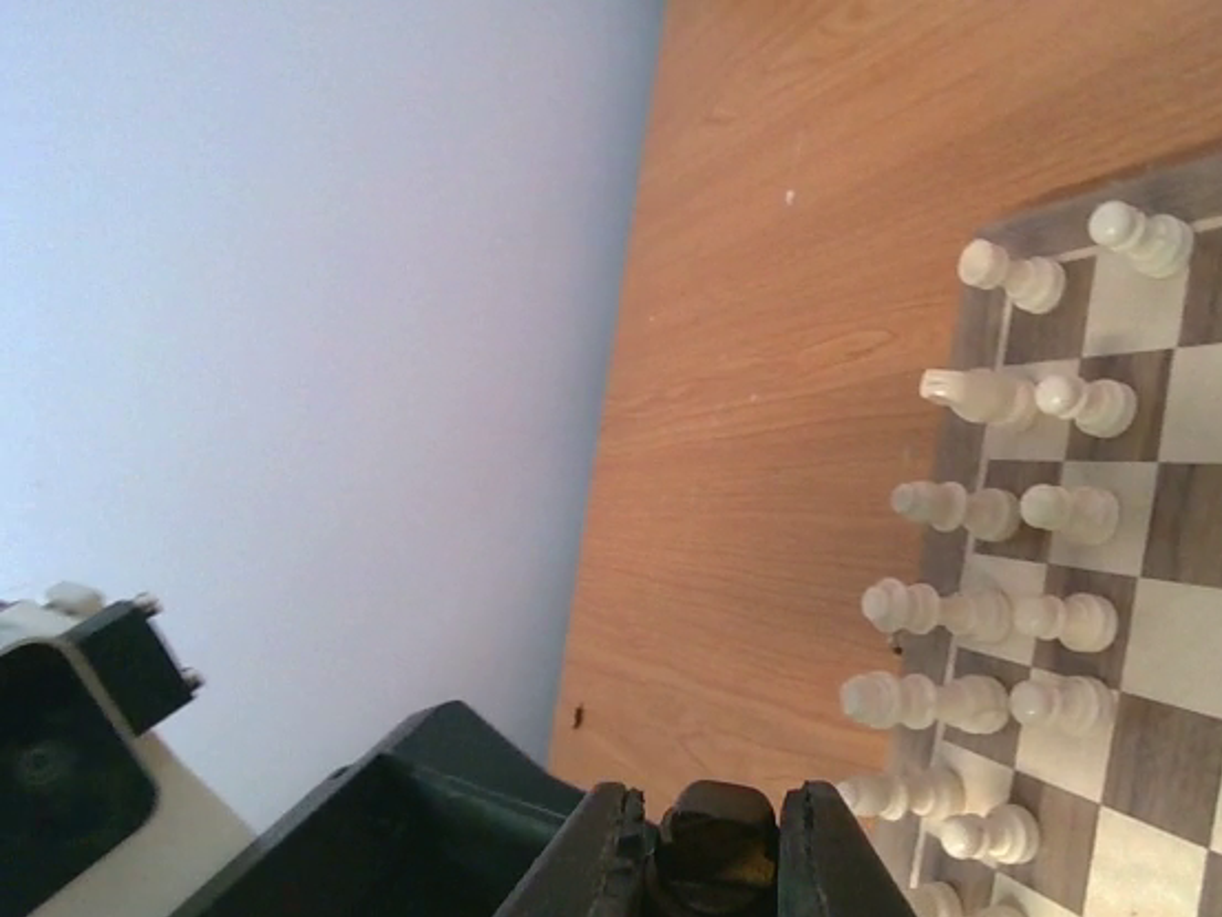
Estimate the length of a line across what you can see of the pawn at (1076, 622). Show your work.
Physical size ≈ 2.7 cm
Opposite edges: (1015, 622), (1117, 622)
Size in pixels = 1117 - 1015 = 102 px
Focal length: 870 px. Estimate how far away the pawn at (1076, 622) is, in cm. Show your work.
Depth = focal length × physical size / size in pixels = 870 × 2.7 / 102 = 23.0 cm
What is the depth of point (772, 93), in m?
0.491
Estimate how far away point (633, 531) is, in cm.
57.0
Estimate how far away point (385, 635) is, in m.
0.641
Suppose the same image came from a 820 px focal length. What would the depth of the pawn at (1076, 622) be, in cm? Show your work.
Depth = focal length × physical size / size in pixels = 820 × 2.7 / 102 = 21.7 cm
